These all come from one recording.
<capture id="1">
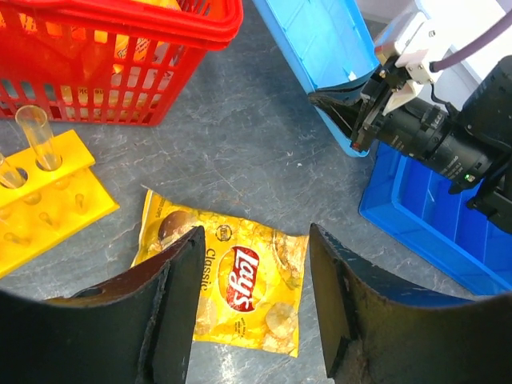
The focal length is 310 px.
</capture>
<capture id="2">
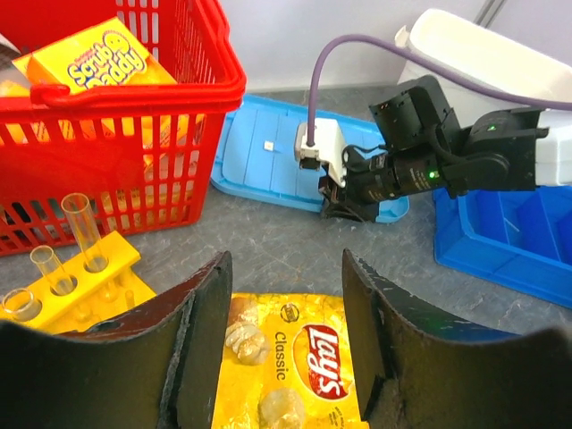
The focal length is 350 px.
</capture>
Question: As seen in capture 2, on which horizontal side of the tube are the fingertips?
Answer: Right

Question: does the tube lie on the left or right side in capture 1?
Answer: Left

